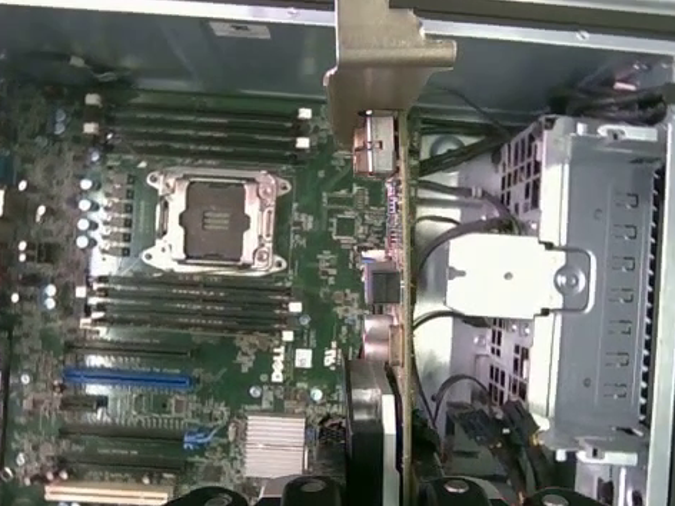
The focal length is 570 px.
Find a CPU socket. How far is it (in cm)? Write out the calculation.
Location: (215, 212)
Edges: (157, 218), (273, 223)
Span in pixels = sqrt((273 - 157)^2 + (223 - 218)^2) = 116 px
Real span ≈ 8.3 cm
Distance from the camera = focal length * real span / span in pixels = 570 * 8.3 / 116 = 40.8 cm
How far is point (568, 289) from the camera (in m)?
0.332
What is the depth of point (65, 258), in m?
0.402
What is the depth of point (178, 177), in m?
0.401
